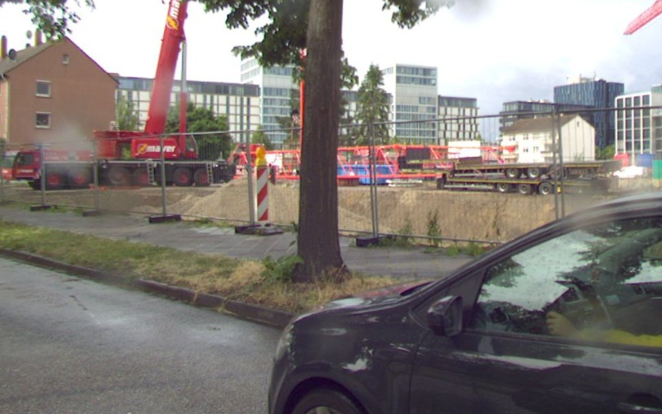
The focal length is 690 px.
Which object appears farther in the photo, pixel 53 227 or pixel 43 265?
pixel 53 227

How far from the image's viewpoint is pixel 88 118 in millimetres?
67006

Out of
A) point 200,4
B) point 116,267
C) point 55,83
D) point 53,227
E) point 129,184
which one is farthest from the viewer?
point 55,83

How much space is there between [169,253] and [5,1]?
1284 centimetres

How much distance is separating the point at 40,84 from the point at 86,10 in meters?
49.4

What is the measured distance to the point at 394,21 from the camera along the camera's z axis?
9.68 metres

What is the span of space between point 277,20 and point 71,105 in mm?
61110

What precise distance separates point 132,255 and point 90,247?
5.06 ft

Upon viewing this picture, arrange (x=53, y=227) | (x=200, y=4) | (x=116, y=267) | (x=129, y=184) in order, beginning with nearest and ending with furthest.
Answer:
1. (x=200, y=4)
2. (x=116, y=267)
3. (x=53, y=227)
4. (x=129, y=184)

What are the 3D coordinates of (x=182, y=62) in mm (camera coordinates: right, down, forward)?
(-11051, -10643, 52701)

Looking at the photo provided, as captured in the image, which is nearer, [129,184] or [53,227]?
[53,227]

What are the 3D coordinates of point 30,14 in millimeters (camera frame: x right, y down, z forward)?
(-8041, -5078, 19265)

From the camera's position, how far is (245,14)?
895 cm

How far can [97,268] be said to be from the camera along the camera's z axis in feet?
32.2

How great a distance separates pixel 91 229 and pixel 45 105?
53954 millimetres

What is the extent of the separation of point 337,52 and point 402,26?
2124 millimetres

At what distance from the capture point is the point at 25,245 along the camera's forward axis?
1236 cm

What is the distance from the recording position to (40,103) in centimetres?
6410

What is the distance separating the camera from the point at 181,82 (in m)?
52.8

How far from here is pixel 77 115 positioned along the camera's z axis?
6637 centimetres

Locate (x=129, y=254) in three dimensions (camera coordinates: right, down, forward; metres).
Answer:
(-3.03, 0.67, 10.98)

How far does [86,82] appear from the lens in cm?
6670

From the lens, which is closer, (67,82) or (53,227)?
(53,227)
